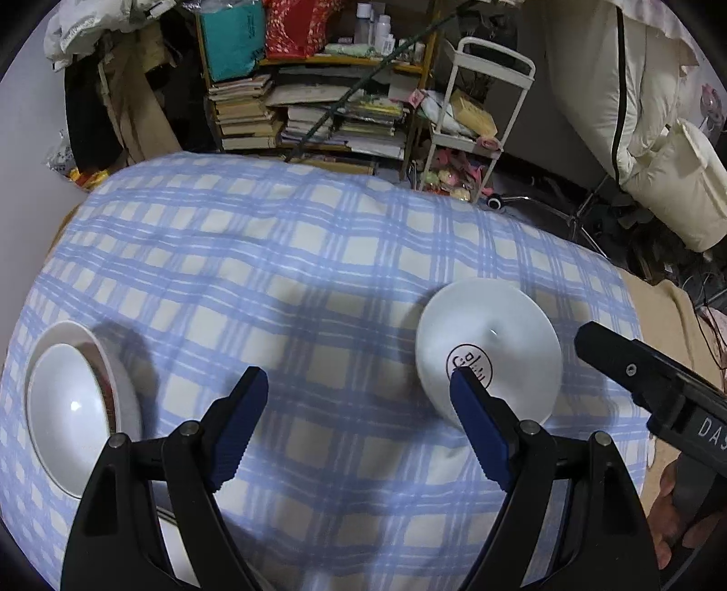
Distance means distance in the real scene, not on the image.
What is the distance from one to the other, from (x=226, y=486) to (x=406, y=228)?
0.877ft

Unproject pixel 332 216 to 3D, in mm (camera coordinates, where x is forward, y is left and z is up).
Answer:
(263, 26, 77)

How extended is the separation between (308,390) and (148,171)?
398mm

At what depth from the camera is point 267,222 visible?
0.252 metres

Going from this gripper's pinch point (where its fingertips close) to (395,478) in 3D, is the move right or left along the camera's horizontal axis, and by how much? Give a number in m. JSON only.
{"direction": "right", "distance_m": 0.024}

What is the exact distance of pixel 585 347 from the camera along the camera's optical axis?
9.9 cm

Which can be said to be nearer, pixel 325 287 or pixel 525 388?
pixel 525 388

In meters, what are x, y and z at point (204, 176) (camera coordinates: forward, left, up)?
(0.285, 0.191, 0.147)

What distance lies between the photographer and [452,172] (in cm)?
82.2

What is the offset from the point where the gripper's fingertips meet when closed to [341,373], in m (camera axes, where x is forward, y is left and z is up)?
(0.060, 0.013, -0.019)

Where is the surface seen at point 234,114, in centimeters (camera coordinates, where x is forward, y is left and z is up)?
(71.0, 41.1, 59.2)

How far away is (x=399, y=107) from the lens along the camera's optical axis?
28.93 inches

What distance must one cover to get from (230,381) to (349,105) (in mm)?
848

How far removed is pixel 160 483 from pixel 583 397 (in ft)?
1.195

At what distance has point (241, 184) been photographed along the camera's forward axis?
28.1 centimetres

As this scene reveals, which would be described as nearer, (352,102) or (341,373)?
(341,373)

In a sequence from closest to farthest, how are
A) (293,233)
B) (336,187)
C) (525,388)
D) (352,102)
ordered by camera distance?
(525,388), (293,233), (336,187), (352,102)

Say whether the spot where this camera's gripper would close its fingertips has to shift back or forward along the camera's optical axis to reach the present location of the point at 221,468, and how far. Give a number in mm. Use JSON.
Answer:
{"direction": "back", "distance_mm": 69}

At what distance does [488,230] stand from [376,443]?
242mm

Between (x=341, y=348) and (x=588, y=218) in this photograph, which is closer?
(x=341, y=348)

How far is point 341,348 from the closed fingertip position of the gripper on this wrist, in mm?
71

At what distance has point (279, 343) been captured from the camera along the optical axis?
199 mm

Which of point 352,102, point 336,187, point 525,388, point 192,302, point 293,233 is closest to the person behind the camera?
point 525,388

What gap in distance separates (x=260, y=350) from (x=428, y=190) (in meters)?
0.777

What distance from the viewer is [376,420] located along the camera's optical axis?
0.172 meters

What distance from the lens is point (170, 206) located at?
259 mm

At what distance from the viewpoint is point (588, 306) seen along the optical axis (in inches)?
9.44
